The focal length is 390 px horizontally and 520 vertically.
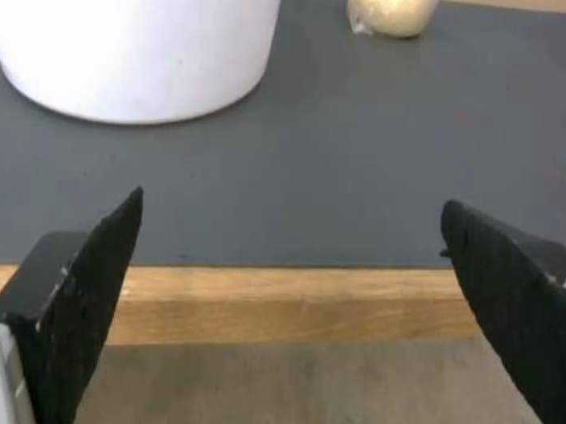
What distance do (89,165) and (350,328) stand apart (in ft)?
0.469

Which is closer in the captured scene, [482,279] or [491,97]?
[482,279]

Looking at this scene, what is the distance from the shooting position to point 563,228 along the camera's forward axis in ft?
0.717

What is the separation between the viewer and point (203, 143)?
22.2cm

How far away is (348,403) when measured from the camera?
3.264ft

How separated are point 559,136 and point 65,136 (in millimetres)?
332

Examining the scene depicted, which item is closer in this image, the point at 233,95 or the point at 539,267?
the point at 539,267

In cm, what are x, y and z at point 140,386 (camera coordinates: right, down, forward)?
(-35.6, 32.6, 94.3)

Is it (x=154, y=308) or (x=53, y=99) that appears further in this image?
(x=53, y=99)

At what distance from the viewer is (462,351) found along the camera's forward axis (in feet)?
3.810

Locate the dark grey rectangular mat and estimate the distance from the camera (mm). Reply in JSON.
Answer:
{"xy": [357, 164], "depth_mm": 232}

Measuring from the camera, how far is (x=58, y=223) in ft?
0.546

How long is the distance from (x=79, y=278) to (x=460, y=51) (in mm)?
392

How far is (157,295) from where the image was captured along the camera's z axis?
0.501 ft

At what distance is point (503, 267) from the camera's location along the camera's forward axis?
0.100 meters

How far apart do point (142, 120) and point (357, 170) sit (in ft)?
0.408

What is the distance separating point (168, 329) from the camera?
0.526ft

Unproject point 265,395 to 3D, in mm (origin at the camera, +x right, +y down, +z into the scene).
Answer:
(-46, 347, 977)
